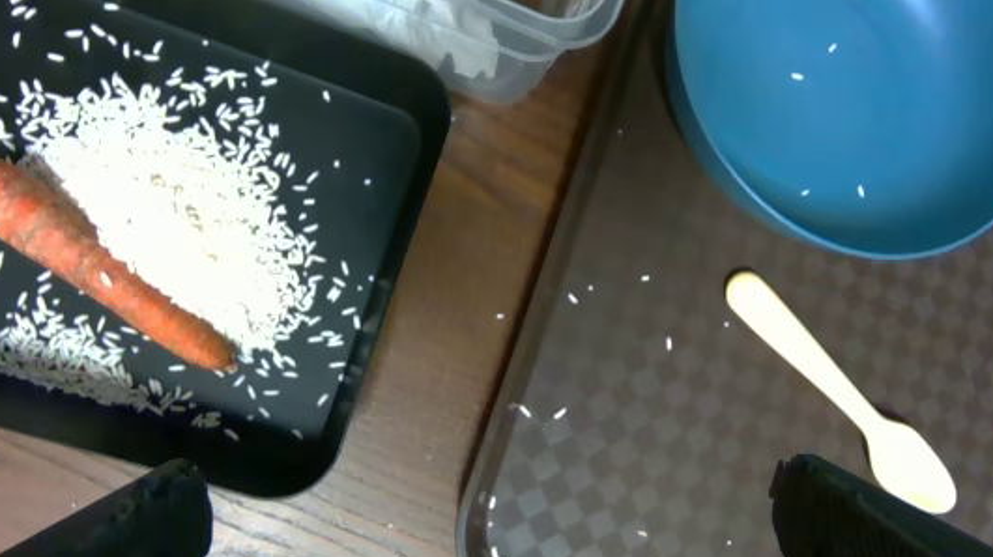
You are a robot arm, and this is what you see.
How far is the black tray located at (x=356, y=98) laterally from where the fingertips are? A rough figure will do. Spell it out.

Left: six centimetres

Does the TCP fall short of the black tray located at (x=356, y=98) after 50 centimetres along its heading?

No

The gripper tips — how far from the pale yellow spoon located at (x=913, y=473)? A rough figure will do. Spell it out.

Thirty-two centimetres

